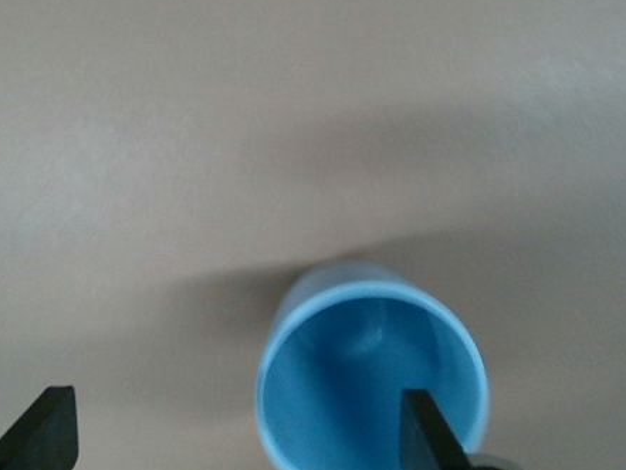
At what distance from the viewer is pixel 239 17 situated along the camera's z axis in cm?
25.8

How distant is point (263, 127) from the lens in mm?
265

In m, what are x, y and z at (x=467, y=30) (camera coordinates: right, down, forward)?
(0.075, -0.099, 0.268)

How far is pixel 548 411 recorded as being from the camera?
0.965 feet

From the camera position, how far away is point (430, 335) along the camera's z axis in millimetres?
258

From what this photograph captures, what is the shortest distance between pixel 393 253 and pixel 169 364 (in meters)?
0.126

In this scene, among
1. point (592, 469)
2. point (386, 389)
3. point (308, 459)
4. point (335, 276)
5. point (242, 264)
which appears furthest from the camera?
point (592, 469)

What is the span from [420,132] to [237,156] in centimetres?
9.0

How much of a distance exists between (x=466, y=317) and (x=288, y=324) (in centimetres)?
13.3

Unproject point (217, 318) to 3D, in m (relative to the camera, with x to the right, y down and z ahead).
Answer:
(-0.048, 0.042, 0.275)

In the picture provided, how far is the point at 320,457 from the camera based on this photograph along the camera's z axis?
0.199 m

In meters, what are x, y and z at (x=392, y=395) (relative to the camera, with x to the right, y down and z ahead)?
(0.034, 0.070, 0.247)

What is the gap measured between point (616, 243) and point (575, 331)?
0.049m

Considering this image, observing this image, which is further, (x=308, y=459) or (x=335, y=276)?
(x=335, y=276)

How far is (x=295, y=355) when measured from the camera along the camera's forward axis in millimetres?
265

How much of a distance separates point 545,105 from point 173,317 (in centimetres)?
21.1

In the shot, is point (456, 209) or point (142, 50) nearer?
point (142, 50)

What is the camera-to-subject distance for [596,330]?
29.1 cm

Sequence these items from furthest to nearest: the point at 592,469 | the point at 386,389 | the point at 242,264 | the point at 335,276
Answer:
the point at 592,469 > the point at 242,264 > the point at 386,389 > the point at 335,276

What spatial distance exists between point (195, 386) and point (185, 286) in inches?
2.05

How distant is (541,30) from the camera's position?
27.1 centimetres

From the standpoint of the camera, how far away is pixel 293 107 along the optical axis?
0.265m

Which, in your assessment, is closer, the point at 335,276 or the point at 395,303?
the point at 335,276
